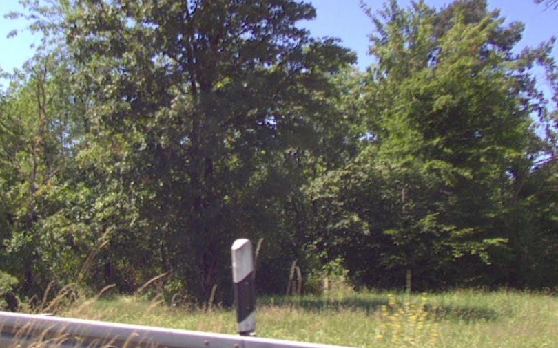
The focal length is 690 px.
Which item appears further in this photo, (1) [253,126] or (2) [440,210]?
(2) [440,210]

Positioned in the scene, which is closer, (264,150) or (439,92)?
(264,150)

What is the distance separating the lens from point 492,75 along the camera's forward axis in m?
22.3

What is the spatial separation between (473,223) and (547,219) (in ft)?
13.3

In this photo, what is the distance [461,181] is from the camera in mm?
22062

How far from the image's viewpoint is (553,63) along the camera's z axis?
3069 cm

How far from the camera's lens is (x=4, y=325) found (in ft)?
34.1

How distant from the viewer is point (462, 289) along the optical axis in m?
21.0

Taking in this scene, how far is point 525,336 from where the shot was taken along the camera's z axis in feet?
33.7

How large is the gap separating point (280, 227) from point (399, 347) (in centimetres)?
758

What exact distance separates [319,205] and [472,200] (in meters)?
4.46

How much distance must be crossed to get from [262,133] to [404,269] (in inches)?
314

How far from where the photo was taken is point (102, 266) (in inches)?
699

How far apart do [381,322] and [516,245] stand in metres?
13.6

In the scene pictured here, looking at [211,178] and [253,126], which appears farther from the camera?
[253,126]

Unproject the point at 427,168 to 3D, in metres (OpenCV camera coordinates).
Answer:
(4.23, -0.11, 21.69)

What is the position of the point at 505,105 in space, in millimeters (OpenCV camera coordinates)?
(6589, -1938, 22713)

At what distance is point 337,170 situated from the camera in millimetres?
22218

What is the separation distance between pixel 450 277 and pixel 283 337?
13862 millimetres

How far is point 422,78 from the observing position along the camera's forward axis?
23411 millimetres

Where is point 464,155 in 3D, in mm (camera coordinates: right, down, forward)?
(5328, -474, 22035)

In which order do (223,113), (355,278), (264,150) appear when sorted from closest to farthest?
(223,113) → (264,150) → (355,278)

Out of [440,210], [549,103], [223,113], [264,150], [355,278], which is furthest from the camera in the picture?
[549,103]
